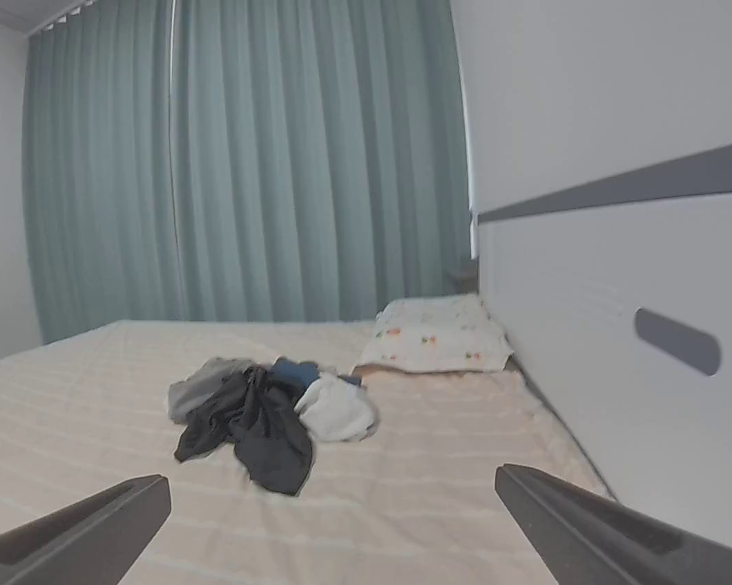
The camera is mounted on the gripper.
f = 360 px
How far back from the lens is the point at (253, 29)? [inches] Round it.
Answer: Depth: 69 inches.
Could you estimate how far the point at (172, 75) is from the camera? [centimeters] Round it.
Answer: About 183 centimeters.
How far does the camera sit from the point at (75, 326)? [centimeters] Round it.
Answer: The depth is 220 centimeters.
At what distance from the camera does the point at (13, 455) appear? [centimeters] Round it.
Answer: 49 centimeters.
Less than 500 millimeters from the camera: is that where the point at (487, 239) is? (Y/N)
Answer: N
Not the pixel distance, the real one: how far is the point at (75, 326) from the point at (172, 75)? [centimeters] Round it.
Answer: About 198 centimeters.
